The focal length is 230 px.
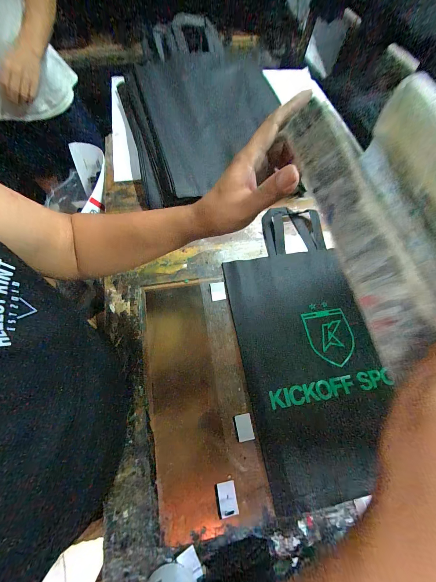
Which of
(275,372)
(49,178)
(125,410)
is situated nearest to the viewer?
(125,410)

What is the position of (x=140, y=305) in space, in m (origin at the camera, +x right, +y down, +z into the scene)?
(-0.159, 0.030, 0.463)

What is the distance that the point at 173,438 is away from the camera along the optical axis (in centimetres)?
38.3

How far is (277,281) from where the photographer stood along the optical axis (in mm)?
501

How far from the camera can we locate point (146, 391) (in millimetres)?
403

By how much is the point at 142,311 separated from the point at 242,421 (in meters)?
0.276

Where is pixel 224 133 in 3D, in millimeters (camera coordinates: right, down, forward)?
(13, -307, 444)

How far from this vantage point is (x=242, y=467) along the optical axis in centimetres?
36.9

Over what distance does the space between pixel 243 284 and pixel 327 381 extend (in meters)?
0.245

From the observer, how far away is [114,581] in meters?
0.310

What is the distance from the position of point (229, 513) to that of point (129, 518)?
14.8cm

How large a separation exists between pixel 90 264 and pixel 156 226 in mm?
122

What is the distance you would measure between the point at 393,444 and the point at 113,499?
16.14 inches

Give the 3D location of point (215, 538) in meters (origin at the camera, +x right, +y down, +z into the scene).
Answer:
(-0.004, 0.363, 0.333)

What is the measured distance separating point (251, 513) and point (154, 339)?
1.026ft

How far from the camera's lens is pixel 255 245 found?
542mm

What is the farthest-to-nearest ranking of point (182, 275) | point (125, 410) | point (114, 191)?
point (114, 191) → point (182, 275) → point (125, 410)

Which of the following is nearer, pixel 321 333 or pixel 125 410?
pixel 125 410

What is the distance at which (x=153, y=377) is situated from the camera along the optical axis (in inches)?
16.28

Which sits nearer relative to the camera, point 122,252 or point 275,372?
point 122,252

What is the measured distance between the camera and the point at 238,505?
0.349 m

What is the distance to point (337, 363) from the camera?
435 millimetres

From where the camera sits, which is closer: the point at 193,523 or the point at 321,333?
the point at 193,523
